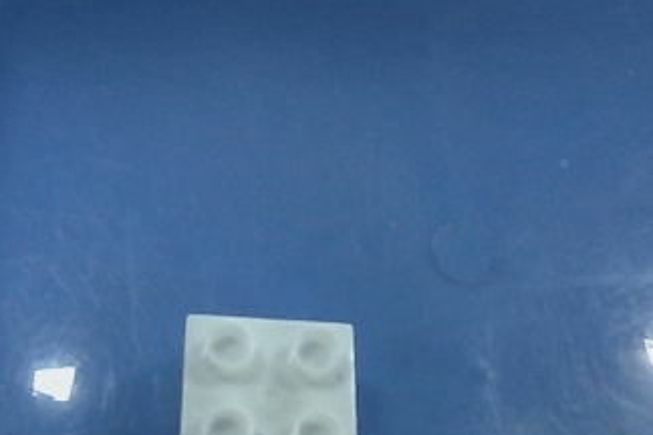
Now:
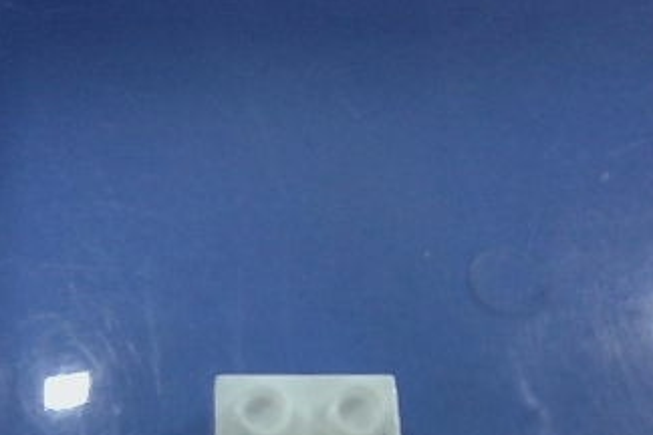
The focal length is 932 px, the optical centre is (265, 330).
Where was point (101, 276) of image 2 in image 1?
[87, 226]
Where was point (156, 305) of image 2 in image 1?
[136, 255]
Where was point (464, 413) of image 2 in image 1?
[417, 370]
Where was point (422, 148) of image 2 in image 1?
[394, 126]
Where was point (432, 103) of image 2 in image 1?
[407, 86]
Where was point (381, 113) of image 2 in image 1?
[359, 93]
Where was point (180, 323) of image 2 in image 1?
[158, 272]
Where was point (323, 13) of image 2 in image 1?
out of view
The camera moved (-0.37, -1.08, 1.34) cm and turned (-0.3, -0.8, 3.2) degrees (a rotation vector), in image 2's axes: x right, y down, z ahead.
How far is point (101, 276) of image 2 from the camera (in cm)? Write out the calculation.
In image 1: (87, 226)
Lens distortion: small
Without the rotation = (87, 226) rotated by (0.3, 0.8, -3.2) degrees = (95, 231)
Shift in y = 231 - 276 = -45 px
Pixels from centre = 231 - 330 = -99 px
Depth = (focal length × move down - pixels from centre × move ahead) / shift = (932 × (-1.08) - (-99) × 1.34) / (-45) = (-1006.56 - (-132.66)) / (-45) = -873.9 / (-45) = 19.4 cm
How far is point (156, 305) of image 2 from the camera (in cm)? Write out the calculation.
In image 1: (136, 255)
Lens distortion: small
Without the rotation = (136, 255) rotated by (0.3, 0.8, -3.2) degrees = (145, 257)
Shift in y = 257 - 305 = -48 px
Pixels from centre = 257 - 330 = -73 px
Depth = (focal length × move down - pixels from centre × move ahead) / shift = (932 × (-1.08) - (-73) × 1.34) / (-48) = (-1006.56 - (-97.82)) / (-48) = -908.74 / (-48) = 18.9 cm
